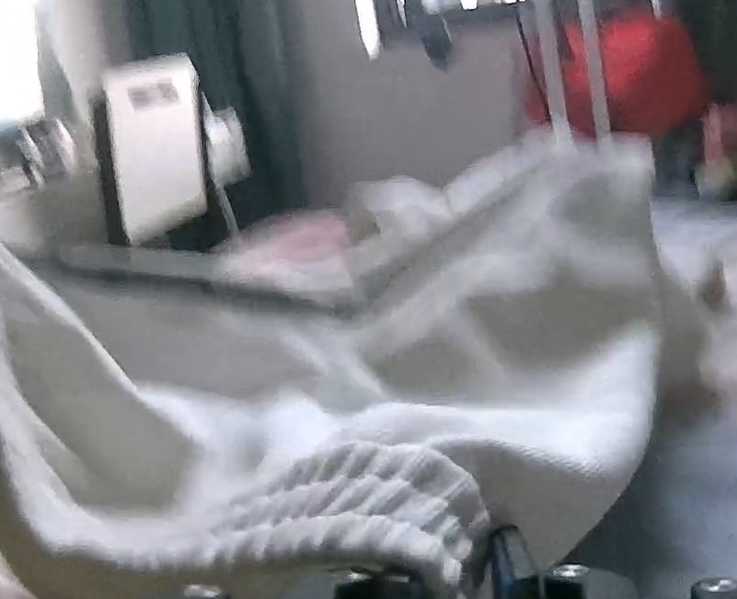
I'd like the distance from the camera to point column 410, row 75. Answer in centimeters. 189.2 cm.
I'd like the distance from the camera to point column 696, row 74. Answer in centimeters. 123.6 cm.
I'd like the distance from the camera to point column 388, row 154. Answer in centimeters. 199.7 cm.
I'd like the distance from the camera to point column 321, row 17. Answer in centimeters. 194.5 cm.
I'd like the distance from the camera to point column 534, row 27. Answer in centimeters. 115.4 cm.
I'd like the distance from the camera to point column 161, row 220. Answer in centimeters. 157.6 cm.
